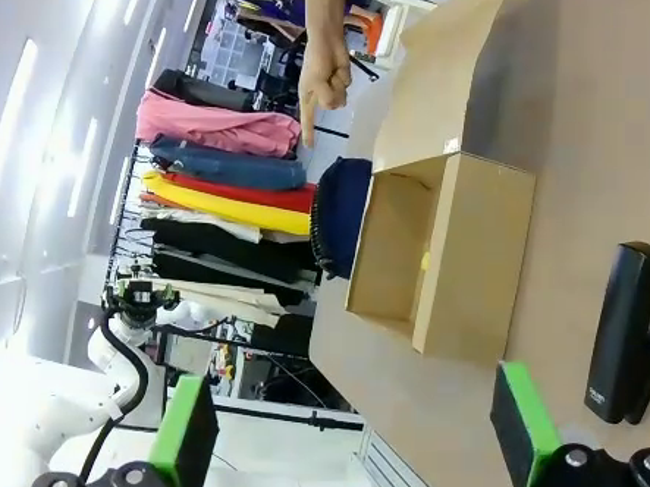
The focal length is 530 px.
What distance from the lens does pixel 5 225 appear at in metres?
3.44

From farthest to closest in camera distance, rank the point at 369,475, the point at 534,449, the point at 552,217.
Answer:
the point at 369,475 → the point at 552,217 → the point at 534,449

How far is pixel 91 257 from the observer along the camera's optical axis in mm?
6283

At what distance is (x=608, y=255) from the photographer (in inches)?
14.06

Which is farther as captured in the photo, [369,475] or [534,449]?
[369,475]

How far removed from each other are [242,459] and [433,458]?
756 mm

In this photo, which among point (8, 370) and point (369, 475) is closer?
point (369, 475)

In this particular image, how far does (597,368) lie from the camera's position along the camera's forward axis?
0.30 m

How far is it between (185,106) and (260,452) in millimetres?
1520

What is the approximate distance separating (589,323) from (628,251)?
108mm

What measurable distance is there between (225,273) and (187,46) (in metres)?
4.60

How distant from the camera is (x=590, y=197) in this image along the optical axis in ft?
1.27

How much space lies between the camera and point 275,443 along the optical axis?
4.070 feet

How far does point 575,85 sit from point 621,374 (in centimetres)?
26.9

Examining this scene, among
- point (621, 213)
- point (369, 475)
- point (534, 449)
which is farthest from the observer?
point (369, 475)

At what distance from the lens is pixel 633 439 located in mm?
293

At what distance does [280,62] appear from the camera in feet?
21.31

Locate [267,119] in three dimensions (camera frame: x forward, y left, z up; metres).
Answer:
(2.234, 0.248, 0.531)

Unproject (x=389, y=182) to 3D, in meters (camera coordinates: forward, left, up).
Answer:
(0.674, -0.082, 0.078)

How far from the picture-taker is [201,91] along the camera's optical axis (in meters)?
2.23

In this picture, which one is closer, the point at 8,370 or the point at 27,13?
the point at 8,370

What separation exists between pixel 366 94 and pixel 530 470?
1.08m

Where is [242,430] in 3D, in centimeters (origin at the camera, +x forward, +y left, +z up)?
(123.8, 20.3, -45.7)
